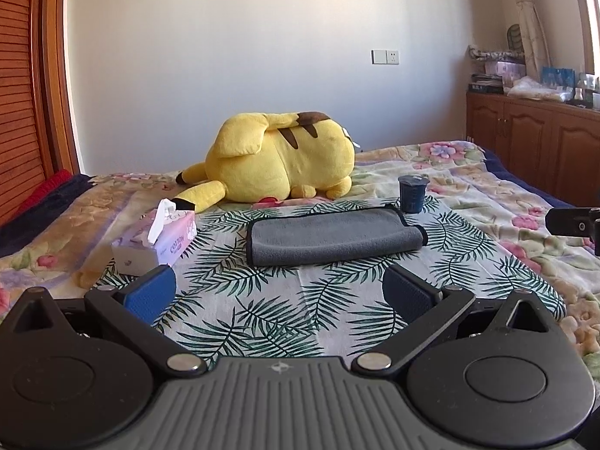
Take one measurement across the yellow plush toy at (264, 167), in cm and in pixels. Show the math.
Actual size ≈ 21.5 cm
Edge pixels: (259, 113), (268, 197)
Size in pixels = √((268 - 259)² + (197 - 113)²) = 84 px
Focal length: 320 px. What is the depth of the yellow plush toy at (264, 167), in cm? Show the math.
Depth = focal length × actual size / size in pixels = 320 × 21.5 / 84 = 81.9 cm
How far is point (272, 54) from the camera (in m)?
1.676
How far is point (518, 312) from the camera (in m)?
0.075
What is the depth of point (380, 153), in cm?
109.3
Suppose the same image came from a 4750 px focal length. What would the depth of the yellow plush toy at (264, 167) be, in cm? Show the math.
Depth = focal length × actual size / size in pixels = 4750 × 21.5 / 84 = 1215.8 cm
